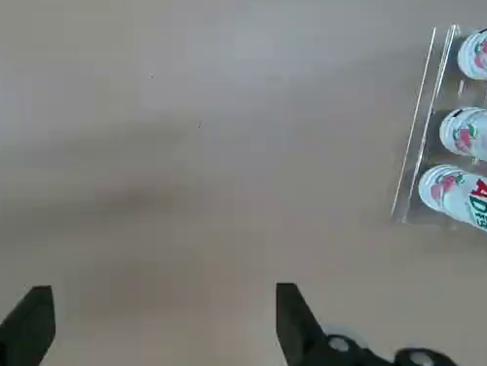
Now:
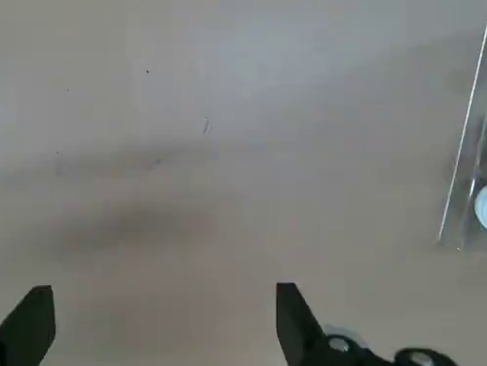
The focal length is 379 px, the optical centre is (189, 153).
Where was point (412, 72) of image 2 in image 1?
[370, 75]
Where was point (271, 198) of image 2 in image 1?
[252, 180]
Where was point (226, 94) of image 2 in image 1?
[215, 93]
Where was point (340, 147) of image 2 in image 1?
[310, 138]
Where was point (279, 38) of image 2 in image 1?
[259, 46]
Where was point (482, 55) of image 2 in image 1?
[429, 60]
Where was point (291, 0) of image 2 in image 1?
[270, 14]
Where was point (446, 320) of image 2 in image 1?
[395, 279]
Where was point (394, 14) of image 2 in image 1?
[356, 26]
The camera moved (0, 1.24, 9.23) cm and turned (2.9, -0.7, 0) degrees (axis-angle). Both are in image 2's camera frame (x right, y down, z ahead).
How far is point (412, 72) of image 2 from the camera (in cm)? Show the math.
Same point in image 1: (370, 75)
Lens distortion: small
With the camera's turn undone = (370, 75) rotated by (-2.9, 0.7, 0) degrees = (374, 94)
Shift in x = 374 − 412 = -38 px
Pixels from centre = 374 − 189 = 185 px
Depth = (focal length × move right − pixels from centre × move ahead) / shift = (379 × 0 − 185 × 9.23) / (-38) = (0 − 1707.55) / (-38) = -1707.55 / (-38) = 44.9 cm
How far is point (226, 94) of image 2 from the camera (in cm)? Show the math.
Same point in image 1: (215, 93)
Lens distortion: small
With the camera's turn undone = (215, 93) rotated by (-2.9, 0.7, 0) degrees = (219, 112)
Shift in y = 112 − 94 = 18 px
Pixels from centre = 112 − 153 = -41 px
Depth = (focal length × move down − pixels from centre × move ahead) / shift = (379 × 1.24 − (-41) × 9.23) / 18 = (469.96 − (-378.43)) / 18 = 848.39 / 18 = 47.1 cm
